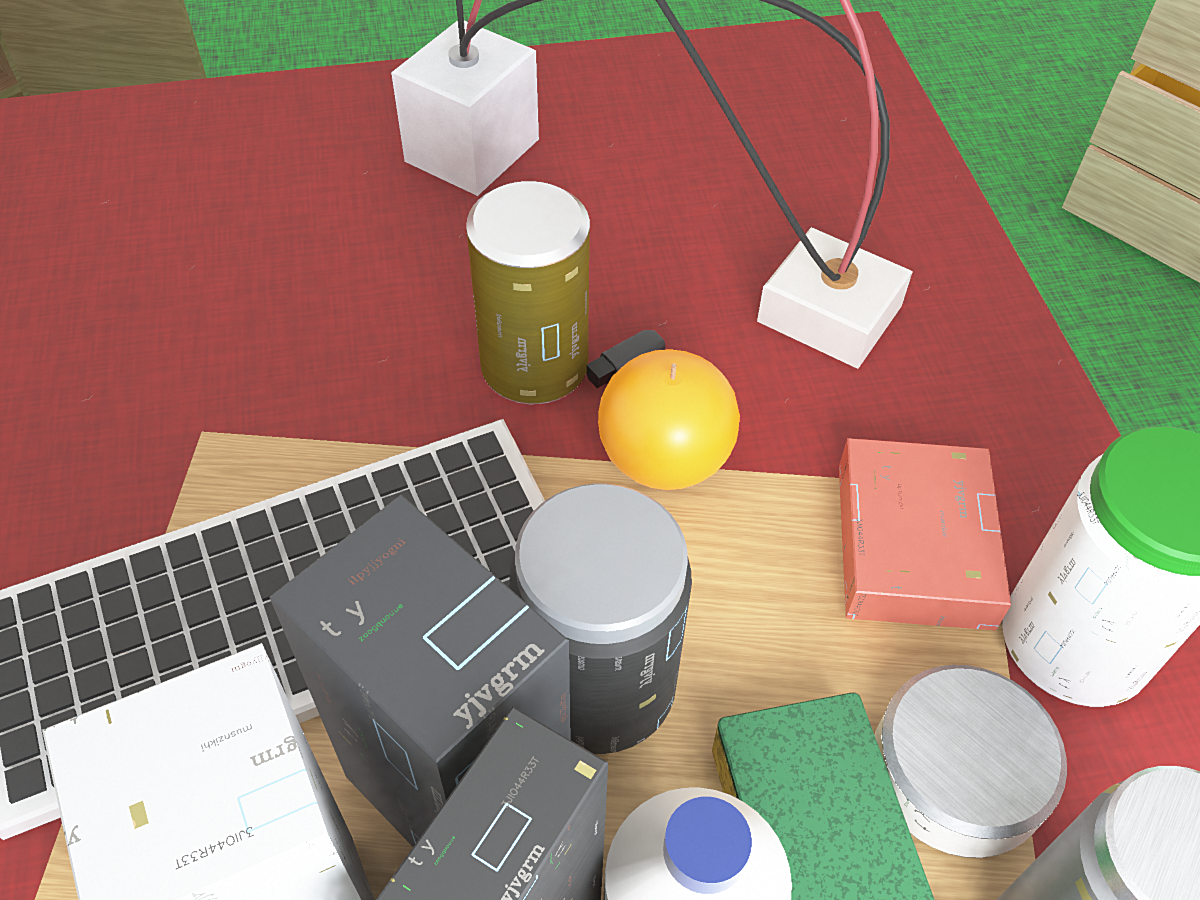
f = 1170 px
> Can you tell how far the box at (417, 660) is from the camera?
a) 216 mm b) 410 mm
b
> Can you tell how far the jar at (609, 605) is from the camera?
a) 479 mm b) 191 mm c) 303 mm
a
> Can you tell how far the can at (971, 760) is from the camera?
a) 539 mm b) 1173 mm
a
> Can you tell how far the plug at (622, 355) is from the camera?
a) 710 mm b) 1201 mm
a
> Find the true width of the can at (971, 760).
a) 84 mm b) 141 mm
a
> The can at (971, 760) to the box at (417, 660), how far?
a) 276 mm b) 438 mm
a
